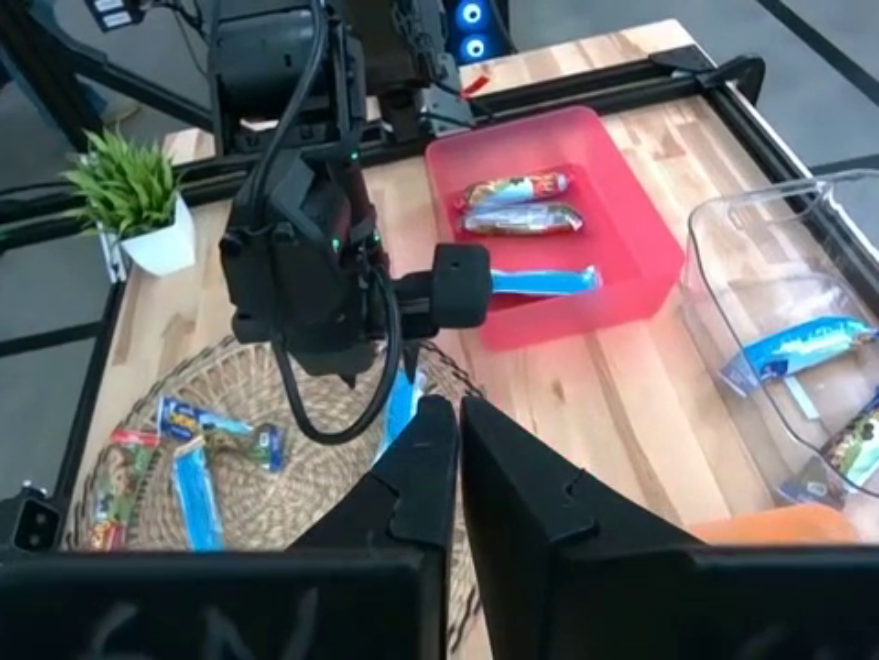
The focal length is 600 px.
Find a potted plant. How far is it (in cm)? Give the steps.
Position in the image: (123, 180)
Edges: (102, 136), (164, 273)
Apparent size = sqrt((164 - 102)^2 + (273 - 136)^2) = 150 px
True size ≈ 15.8 cm
Depth = focal length * true size / apparent size = 600 * 15.8 / 150 = 63.2 cm
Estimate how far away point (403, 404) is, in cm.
49.7
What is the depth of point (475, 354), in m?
0.551
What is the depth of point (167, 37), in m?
1.863
